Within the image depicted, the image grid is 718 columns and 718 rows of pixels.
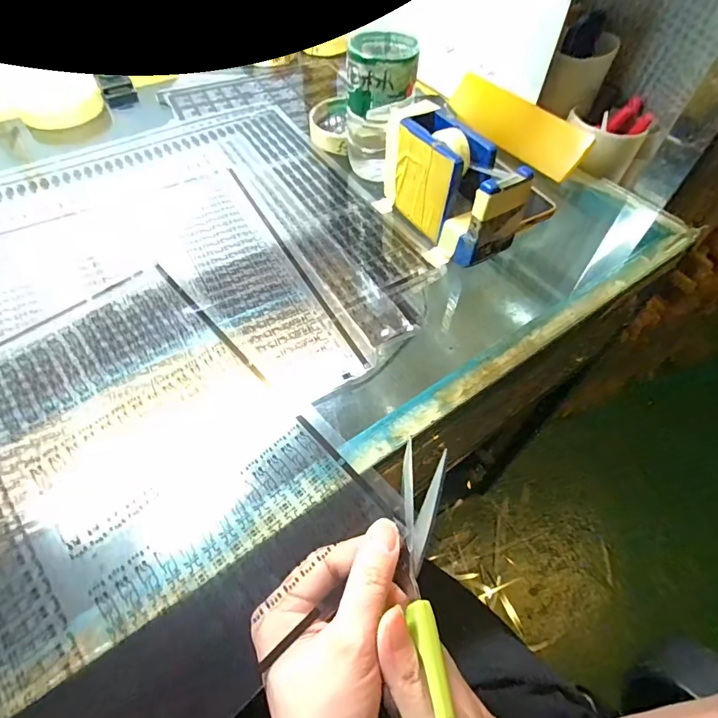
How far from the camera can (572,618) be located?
0.890 m

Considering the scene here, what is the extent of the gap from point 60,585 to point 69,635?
0.083 ft

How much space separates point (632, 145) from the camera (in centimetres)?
45.4

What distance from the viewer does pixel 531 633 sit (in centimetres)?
87.6

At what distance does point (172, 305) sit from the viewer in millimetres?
331

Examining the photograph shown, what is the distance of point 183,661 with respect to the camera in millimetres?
351

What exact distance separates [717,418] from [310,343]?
1.084 meters

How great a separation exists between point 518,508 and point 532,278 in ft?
2.151

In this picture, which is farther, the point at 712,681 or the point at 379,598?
the point at 712,681

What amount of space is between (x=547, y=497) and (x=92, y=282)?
3.435ft

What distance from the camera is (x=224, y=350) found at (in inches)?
12.06

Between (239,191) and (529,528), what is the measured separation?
96.4 cm

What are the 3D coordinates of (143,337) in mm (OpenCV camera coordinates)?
(-161, -16, 313)

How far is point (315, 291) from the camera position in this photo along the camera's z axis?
1.127 ft

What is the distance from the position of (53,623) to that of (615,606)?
1070 millimetres

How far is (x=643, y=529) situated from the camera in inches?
38.50

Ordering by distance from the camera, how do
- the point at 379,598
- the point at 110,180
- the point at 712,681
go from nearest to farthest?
the point at 379,598, the point at 110,180, the point at 712,681

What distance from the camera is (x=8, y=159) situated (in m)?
0.548

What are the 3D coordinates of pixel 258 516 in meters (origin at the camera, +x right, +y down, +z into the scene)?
(-0.057, 0.089, 0.237)

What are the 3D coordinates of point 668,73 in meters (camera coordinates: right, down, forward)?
(0.327, -0.301, 0.441)

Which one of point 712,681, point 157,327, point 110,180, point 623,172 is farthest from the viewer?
point 712,681

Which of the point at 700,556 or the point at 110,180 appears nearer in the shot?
the point at 110,180

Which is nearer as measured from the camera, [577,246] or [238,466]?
[238,466]
